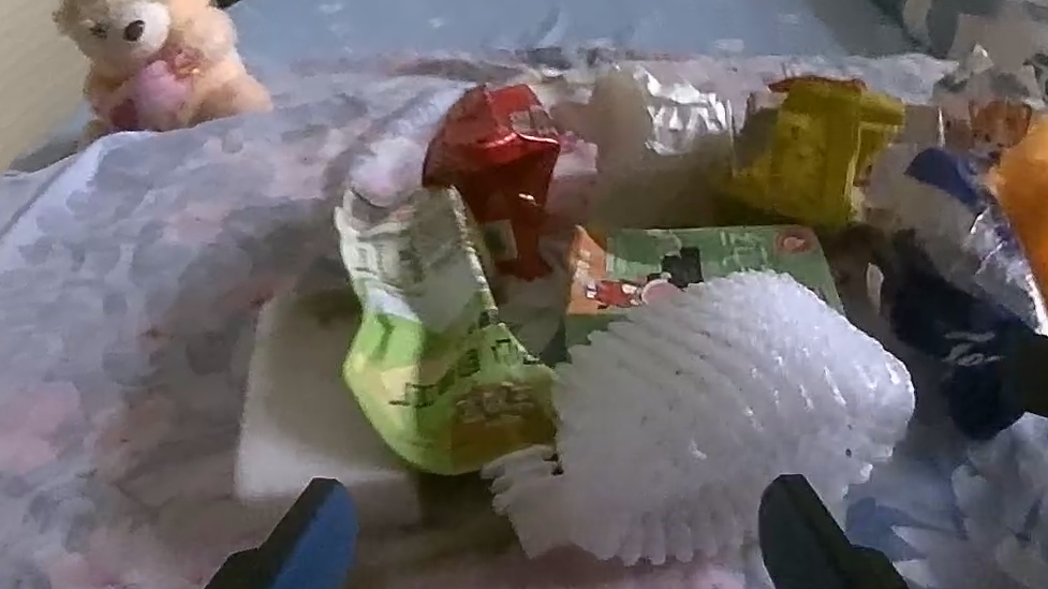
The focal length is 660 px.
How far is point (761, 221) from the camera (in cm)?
22.4
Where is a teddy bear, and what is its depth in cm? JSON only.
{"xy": [156, 26], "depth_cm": 40.3}
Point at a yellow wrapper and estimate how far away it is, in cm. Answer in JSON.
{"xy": [810, 155], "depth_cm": 20.8}
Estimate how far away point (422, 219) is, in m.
0.228
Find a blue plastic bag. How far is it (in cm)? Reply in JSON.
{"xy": [949, 273], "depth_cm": 17.4}
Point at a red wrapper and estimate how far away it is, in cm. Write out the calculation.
Location: (499, 165)
Endpoints: (421, 170), (550, 185)
Size in pixels = √((550 - 421)² + (185 - 170)²) = 130 px
Actual size ≈ 5.0 cm
Depth = focal length × actual size / size in pixels = 660 × 5.0 / 130 = 25.4 cm
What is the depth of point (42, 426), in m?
0.213
